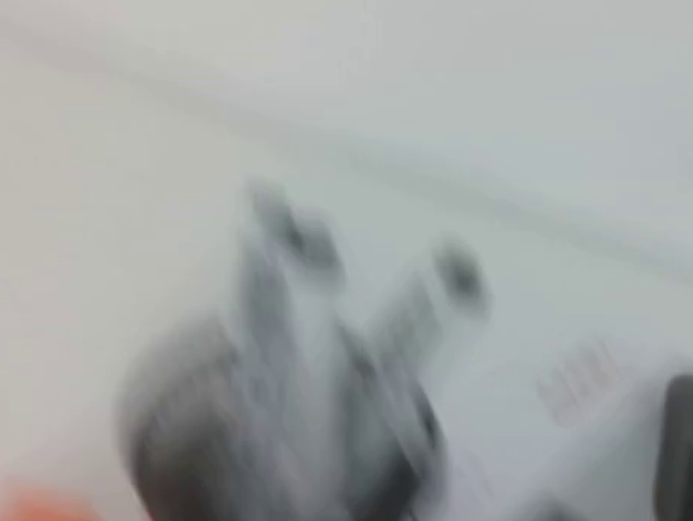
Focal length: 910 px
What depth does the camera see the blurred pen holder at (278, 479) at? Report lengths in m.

Its depth is about 0.279 m.

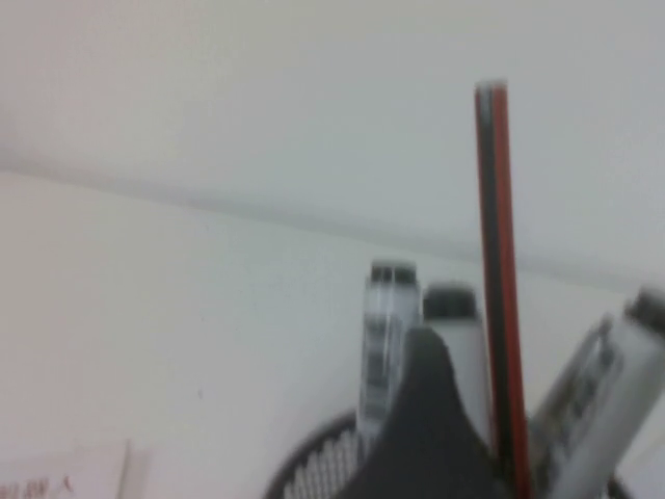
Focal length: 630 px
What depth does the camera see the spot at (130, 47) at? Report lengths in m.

Its depth is about 0.569 m.

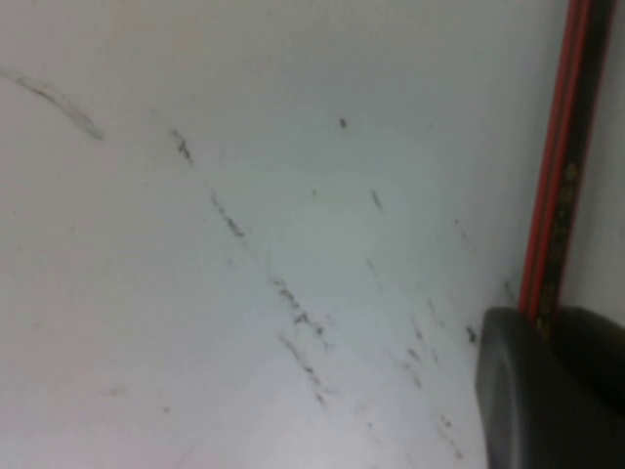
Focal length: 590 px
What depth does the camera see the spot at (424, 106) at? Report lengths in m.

Its depth is about 0.117 m.

